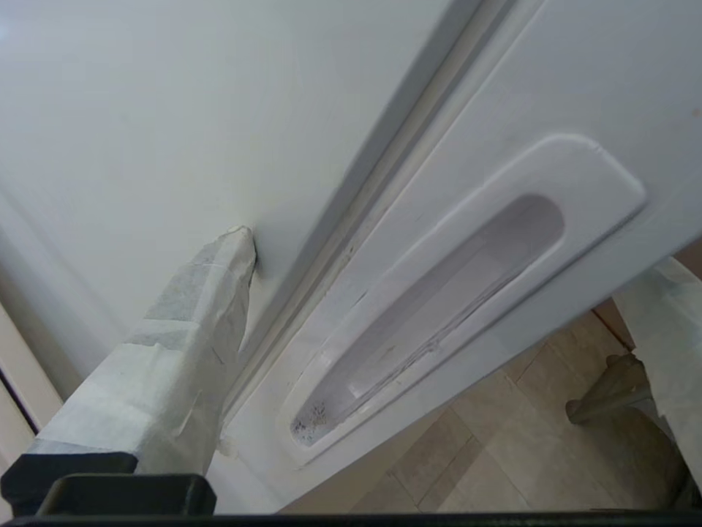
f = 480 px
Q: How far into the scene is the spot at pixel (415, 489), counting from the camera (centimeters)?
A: Somewhere near 121.0 centimeters.
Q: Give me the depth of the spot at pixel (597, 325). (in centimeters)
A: Somewhere near 187.0 centimeters.
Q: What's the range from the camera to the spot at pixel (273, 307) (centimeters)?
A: 15.0 centimeters.
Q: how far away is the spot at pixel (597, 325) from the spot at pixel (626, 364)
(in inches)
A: About 10.8 inches.
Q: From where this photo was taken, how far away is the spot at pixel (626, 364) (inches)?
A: 63.7 inches or so.
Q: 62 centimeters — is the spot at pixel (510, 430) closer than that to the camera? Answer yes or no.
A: No
